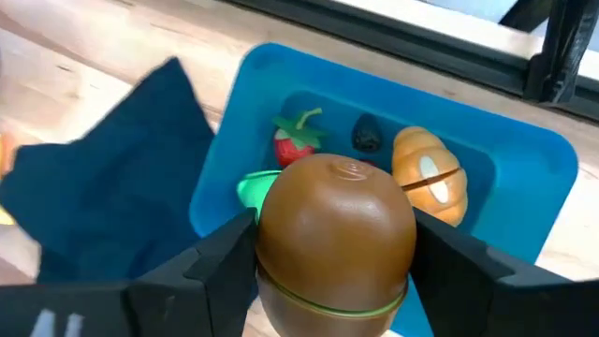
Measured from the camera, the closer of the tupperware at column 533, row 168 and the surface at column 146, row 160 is the tupperware at column 533, row 168.
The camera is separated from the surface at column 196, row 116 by 10 inches.
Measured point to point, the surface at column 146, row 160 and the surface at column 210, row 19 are 5 inches apart.
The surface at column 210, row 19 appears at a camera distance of 10 inches.
